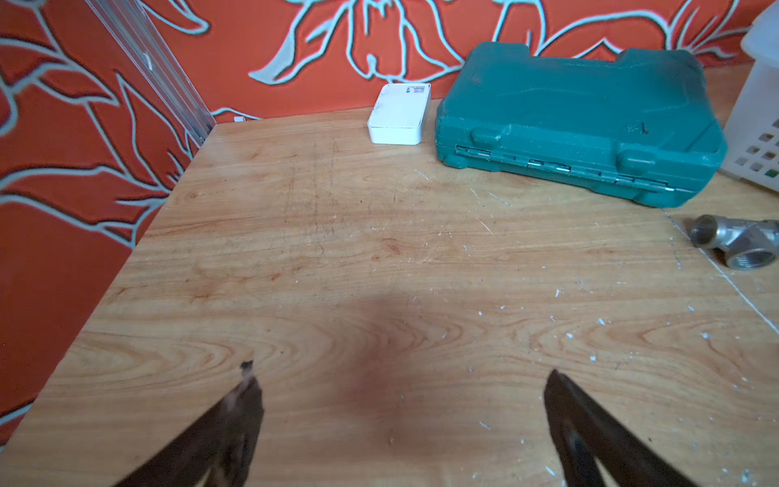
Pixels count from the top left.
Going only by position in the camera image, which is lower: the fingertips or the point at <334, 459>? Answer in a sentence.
The point at <334, 459> is lower in the camera image.
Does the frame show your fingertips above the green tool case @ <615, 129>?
Nope.
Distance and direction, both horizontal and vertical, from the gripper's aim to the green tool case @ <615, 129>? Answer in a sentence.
Lining up the fingers on the green tool case means moving them 19.4 cm to the right and 5.8 cm up.
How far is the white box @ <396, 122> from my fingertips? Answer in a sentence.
From the end effector fingertips to the white box @ <396, 122> it is 30.8 cm.
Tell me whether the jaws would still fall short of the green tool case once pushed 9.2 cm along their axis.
yep
